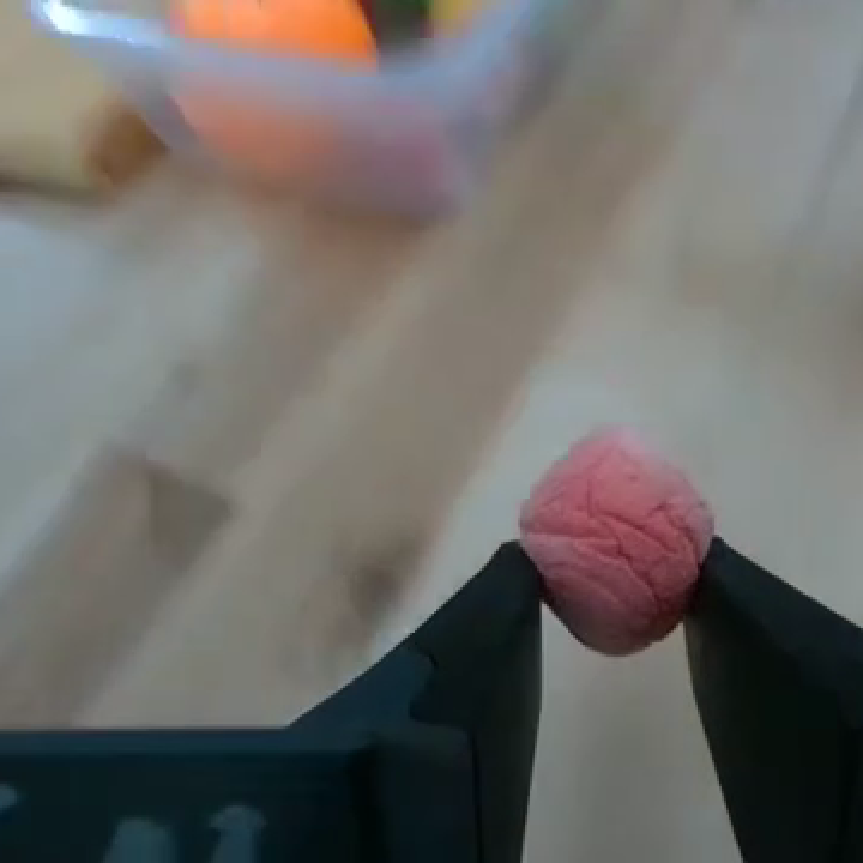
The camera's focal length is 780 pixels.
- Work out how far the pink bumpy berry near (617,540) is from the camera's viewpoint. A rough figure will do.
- 94 mm.
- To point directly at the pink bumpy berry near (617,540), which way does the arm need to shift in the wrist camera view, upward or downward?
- Up.
